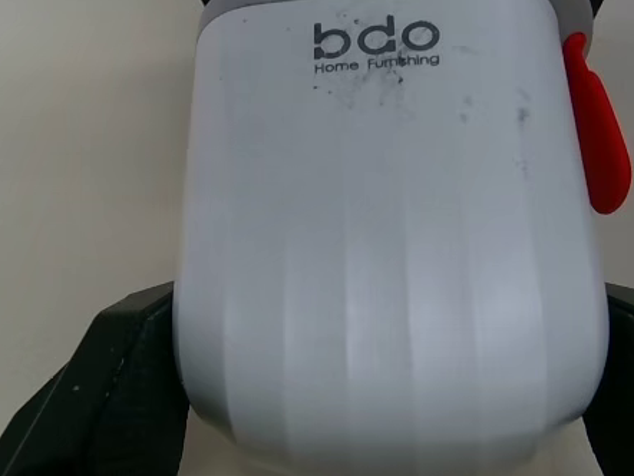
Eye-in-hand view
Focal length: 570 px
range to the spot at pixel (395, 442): 3 inches
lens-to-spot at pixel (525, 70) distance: 3 inches
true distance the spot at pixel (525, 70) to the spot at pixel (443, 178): 1 inch
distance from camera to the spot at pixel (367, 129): 3 inches
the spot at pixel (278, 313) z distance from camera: 3 inches
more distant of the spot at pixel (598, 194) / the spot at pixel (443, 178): the spot at pixel (598, 194)
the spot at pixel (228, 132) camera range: 3 inches
